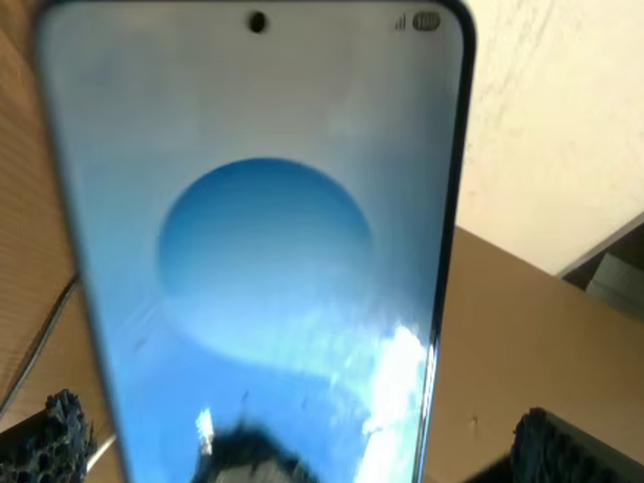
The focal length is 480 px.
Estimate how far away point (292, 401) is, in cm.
10.9
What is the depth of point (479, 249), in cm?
88.5
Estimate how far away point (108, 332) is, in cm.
10.0
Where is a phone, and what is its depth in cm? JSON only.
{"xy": [260, 118], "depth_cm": 8.3}
